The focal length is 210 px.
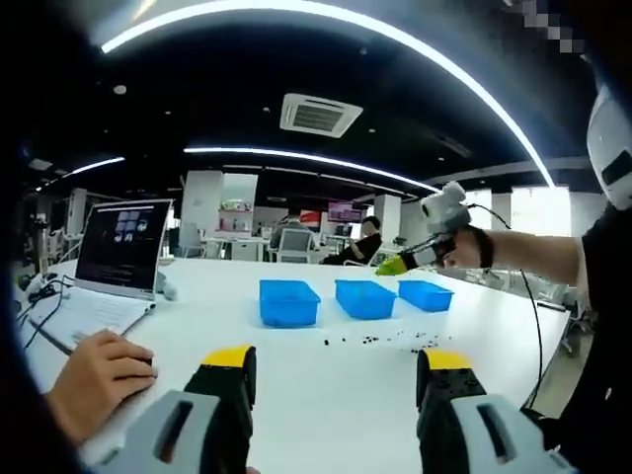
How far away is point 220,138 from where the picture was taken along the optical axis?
9.324ft

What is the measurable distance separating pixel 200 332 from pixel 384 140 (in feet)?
11.115

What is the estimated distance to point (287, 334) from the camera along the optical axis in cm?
34.9

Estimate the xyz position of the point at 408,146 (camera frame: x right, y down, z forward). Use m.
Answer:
(1.267, -1.770, 2.902)

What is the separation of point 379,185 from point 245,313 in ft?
16.064

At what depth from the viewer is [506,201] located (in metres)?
3.137

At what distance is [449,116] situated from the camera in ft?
6.045

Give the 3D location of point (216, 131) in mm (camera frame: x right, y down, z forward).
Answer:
(-1862, -2013, 2583)

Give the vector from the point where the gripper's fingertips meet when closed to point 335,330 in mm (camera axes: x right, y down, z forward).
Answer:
(11, 96, 262)

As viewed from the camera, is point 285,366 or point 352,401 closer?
point 352,401

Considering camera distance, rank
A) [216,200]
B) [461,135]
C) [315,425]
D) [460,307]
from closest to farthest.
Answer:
1. [315,425]
2. [460,307]
3. [461,135]
4. [216,200]

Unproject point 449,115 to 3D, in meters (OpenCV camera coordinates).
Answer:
(1.467, -1.726, 1.818)

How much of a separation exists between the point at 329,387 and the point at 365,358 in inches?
3.56

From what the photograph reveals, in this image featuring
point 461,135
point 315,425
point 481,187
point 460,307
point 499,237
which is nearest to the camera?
point 315,425

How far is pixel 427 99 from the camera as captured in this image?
1666 millimetres

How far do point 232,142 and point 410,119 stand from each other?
296.3 cm

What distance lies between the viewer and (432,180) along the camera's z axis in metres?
4.138

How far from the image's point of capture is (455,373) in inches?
2.71

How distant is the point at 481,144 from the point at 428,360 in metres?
3.538

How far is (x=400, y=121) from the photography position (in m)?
2.257

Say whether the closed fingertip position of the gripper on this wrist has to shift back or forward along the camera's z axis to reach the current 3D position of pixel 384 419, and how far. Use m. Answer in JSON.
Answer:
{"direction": "forward", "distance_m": 0.038}

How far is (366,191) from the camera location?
500.8 cm

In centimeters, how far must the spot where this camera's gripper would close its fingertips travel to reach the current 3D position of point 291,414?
12.5

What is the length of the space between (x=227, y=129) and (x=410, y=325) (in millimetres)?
3569

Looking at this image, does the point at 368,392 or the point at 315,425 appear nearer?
the point at 315,425

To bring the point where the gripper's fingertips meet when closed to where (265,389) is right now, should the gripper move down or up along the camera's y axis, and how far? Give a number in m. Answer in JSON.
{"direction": "down", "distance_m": 0.106}

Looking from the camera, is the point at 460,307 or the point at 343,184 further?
the point at 343,184
